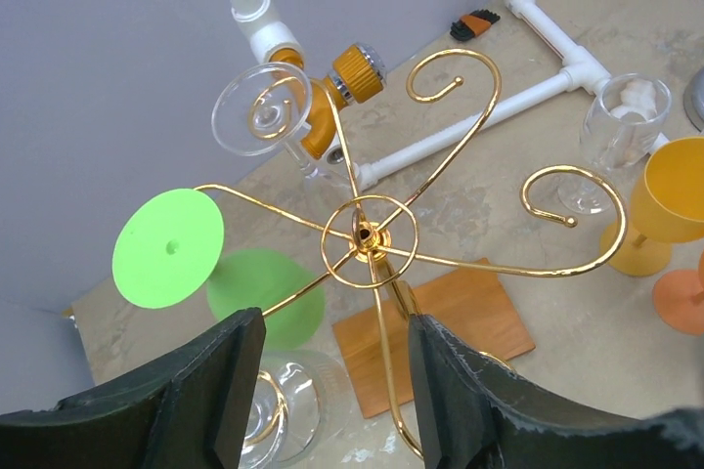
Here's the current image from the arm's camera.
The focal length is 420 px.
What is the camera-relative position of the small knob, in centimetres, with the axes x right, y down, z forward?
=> (0.4, -11.8, 30.0)
